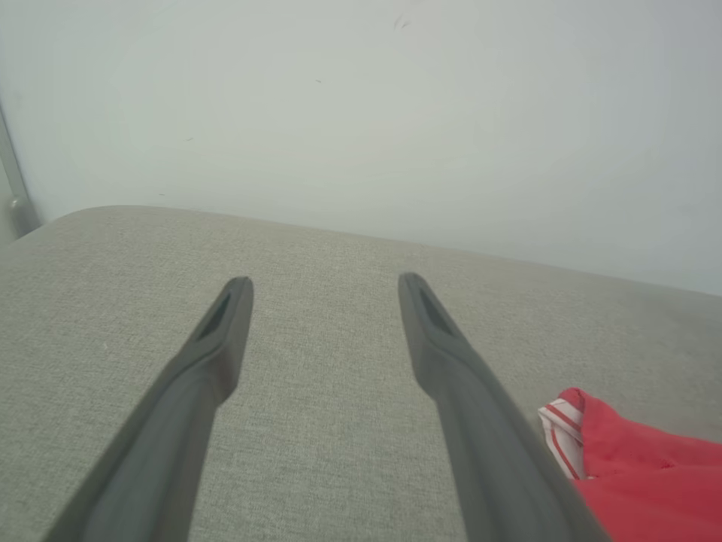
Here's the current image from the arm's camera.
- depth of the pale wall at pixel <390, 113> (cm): 58.1
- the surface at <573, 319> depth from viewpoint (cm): 39.0
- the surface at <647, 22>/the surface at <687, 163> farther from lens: surface at <687, 163>
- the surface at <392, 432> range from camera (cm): 24.8
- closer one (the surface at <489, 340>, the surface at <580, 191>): surface at <489, 340>
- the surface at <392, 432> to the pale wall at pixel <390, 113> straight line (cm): 48.9
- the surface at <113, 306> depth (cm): 30.5
